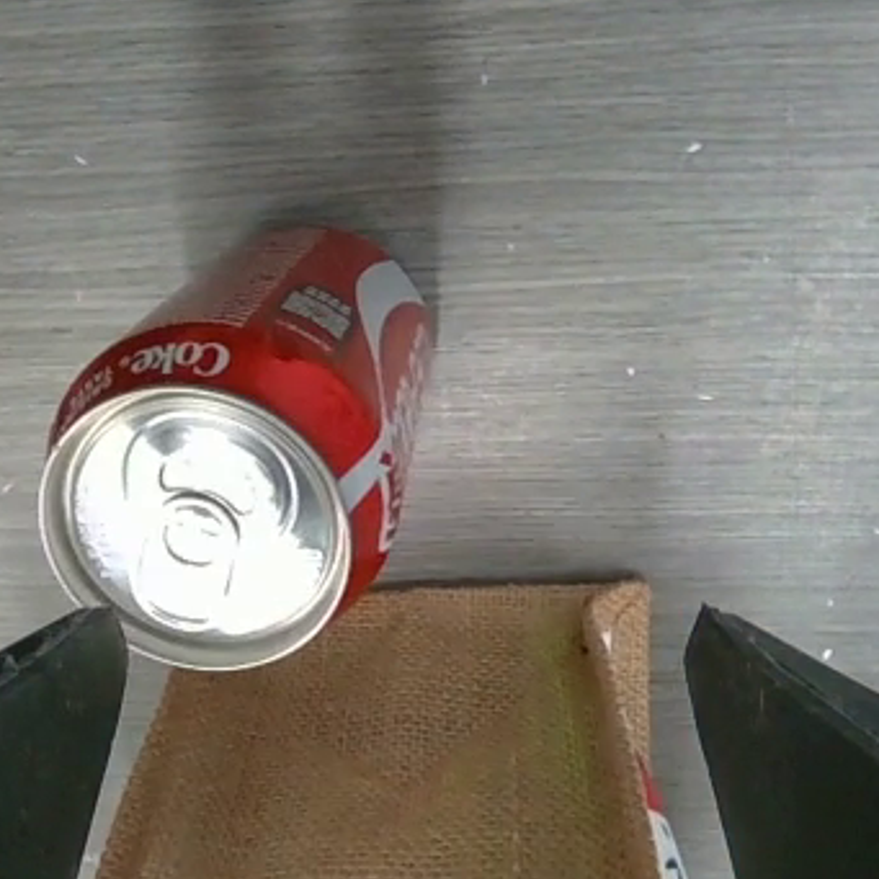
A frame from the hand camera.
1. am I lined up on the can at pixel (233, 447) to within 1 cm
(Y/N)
N
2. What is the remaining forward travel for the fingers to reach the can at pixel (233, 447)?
approximately 1.2 in
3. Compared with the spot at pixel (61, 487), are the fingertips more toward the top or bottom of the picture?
bottom
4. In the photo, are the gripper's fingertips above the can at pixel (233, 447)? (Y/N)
N
